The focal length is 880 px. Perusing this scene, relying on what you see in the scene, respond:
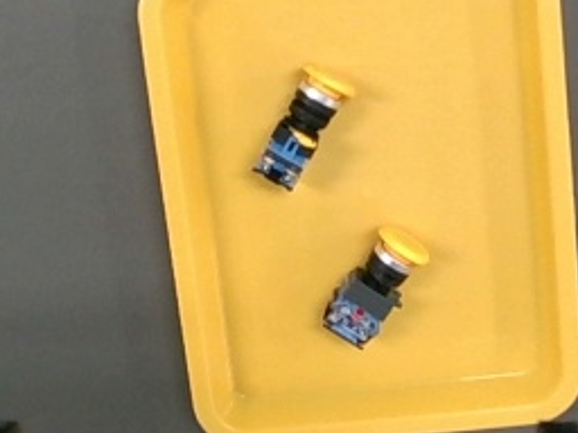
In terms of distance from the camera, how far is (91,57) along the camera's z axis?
584 millimetres

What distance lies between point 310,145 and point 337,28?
3.33 inches

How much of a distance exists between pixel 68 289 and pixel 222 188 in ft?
0.43

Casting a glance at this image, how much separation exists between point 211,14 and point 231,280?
7.21 inches

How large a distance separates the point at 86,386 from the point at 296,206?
7.91 inches

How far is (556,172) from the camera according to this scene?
1.860 ft

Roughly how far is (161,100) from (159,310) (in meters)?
0.15

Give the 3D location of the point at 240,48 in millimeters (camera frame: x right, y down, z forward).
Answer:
(-32, -112, 577)

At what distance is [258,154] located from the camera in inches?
23.34

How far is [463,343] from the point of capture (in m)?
0.62

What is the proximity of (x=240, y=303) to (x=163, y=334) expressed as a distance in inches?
2.35

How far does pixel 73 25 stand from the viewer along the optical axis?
22.84 inches

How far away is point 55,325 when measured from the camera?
2.068 ft

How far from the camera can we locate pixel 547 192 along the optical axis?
576 mm

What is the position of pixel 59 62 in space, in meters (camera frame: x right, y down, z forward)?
(-0.154, -0.104, 0.587)

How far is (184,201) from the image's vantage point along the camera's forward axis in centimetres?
57.6

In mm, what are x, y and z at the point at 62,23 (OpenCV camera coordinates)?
(-151, -129, 580)

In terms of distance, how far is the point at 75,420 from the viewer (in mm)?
646
